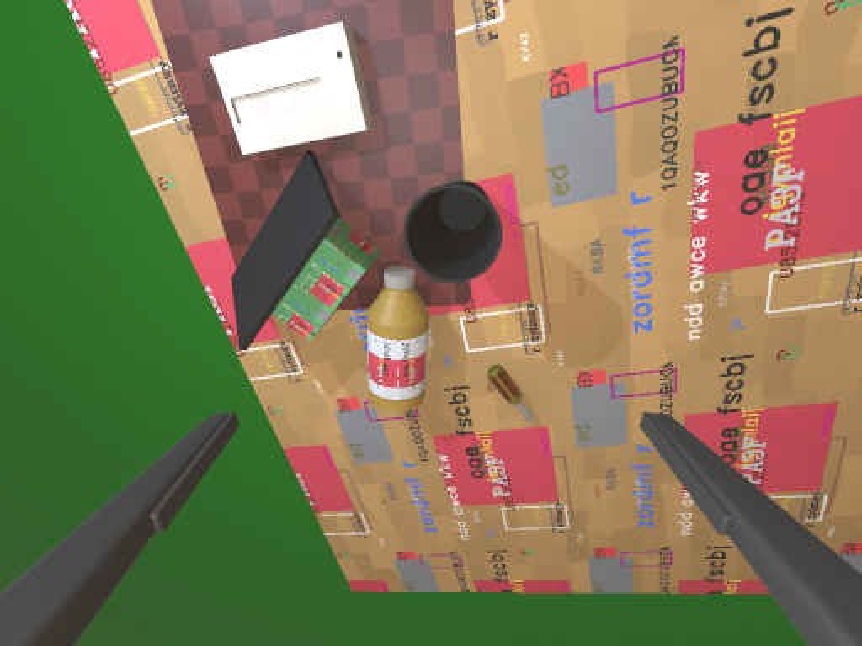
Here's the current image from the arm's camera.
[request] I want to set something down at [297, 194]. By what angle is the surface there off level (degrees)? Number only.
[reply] 51
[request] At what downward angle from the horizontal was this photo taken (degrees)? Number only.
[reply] 63
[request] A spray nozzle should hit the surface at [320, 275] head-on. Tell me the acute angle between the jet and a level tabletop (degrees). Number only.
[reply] 90
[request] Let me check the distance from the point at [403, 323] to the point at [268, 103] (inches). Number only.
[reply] 8.9
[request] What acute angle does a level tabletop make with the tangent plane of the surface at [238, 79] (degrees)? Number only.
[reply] 0
